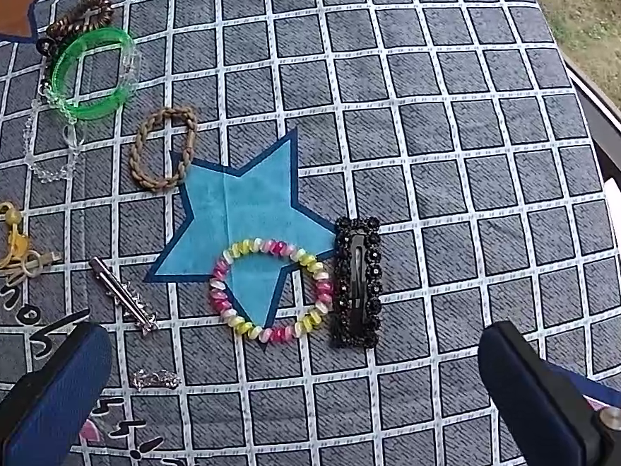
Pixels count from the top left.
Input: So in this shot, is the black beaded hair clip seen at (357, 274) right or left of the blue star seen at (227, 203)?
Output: Right.
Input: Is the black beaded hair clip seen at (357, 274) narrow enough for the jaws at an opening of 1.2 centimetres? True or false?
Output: False.
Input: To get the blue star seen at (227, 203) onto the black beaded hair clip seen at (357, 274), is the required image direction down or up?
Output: Down.
